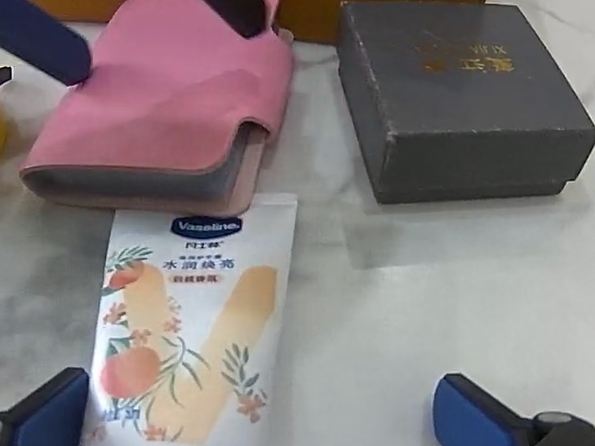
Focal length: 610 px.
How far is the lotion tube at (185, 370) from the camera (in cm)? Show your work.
Real size: about 4.6 cm
Opposite edges: (91, 362), (274, 379)
Size in the image = sqrt((274 - 91)^2 + (379 - 362)^2) = 184 px
Depth = focal length * real size / size in the image = 610 * 4.6 / 184 = 15.2 cm
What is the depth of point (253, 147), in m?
0.188
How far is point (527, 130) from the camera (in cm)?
17.4
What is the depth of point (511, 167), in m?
0.185
